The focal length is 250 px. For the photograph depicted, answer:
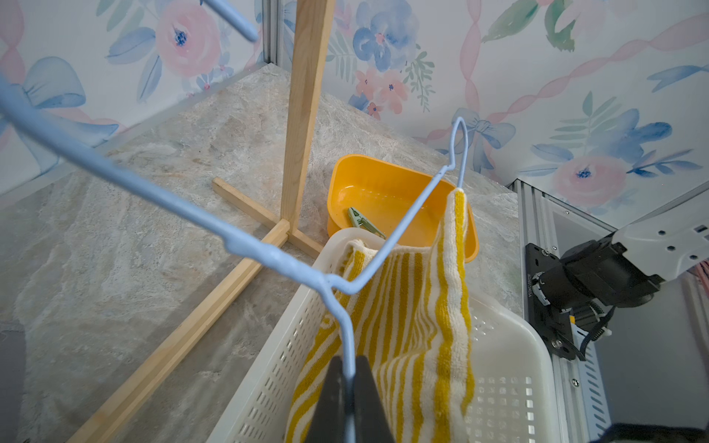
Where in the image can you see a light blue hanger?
(269,253)

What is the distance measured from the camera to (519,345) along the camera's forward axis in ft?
0.91

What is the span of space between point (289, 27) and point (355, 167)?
460 millimetres

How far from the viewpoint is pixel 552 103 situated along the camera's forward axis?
52.5 cm

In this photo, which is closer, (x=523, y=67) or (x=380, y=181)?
(x=380, y=181)

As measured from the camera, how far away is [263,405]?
205mm

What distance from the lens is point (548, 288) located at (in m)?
0.42

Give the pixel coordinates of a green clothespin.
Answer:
(365,222)

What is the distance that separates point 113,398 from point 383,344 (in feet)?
0.76

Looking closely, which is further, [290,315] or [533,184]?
[533,184]

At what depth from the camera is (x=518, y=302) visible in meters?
0.43

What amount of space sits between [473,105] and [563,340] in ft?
1.57

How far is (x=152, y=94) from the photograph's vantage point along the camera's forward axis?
452 mm

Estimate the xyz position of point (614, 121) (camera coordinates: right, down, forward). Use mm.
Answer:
(542, -199, 507)

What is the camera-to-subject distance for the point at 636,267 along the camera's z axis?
1.027 feet

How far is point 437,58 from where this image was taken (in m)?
0.55

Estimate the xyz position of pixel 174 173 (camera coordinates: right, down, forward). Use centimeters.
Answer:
(-27.8, -7.7, 39.5)

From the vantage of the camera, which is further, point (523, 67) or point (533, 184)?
point (533, 184)

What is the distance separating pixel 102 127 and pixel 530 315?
761 millimetres
